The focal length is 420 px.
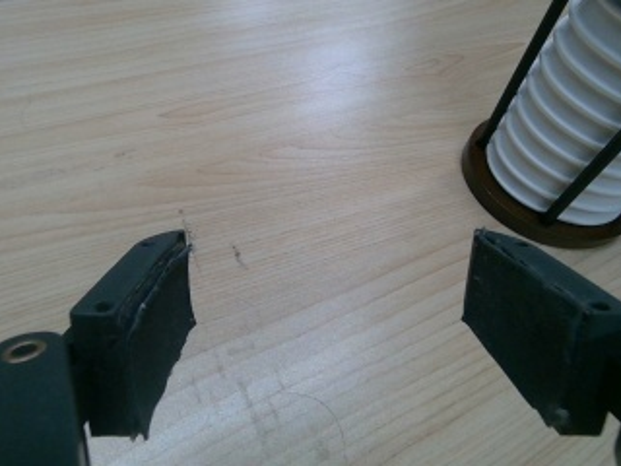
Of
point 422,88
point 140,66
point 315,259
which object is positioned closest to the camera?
point 315,259

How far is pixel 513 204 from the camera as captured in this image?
25.4 centimetres

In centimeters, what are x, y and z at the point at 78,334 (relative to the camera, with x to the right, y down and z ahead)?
(-3.7, 1.6, 6.5)

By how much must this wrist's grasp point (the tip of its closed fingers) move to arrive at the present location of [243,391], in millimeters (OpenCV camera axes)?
(-32, 61, 68)

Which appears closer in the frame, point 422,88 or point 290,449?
point 290,449

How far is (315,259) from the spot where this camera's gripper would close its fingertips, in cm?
11.2

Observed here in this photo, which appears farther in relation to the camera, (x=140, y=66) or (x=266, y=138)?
(x=140, y=66)

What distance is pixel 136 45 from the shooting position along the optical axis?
1.029ft

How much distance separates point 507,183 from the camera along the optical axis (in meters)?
0.256

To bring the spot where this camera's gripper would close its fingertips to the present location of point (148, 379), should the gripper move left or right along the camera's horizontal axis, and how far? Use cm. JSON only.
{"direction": "left", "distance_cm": 3.2}

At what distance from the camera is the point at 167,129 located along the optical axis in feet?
0.874

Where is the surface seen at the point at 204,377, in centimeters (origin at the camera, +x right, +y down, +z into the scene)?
(-4.7, 6.4, 18.2)

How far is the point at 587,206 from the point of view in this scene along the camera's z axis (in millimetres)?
239

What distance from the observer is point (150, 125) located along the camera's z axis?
0.875 ft

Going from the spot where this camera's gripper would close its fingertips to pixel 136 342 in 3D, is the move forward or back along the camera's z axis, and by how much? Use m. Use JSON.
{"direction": "back", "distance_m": 0.045}

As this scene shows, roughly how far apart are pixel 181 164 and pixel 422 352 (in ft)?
0.560

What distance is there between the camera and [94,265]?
0.205 meters

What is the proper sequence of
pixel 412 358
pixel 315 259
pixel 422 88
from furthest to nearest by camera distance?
pixel 422 88
pixel 315 259
pixel 412 358

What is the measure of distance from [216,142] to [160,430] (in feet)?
0.554

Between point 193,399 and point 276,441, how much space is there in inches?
1.55

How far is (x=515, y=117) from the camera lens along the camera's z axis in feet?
0.802

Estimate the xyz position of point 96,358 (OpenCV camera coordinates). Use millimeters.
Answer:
(-35, 20, 66)

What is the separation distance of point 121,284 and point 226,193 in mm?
174

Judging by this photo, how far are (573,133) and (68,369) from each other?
236mm

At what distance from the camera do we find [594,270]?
0.248 metres

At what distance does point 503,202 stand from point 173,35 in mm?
272

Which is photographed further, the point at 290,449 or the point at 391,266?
the point at 391,266
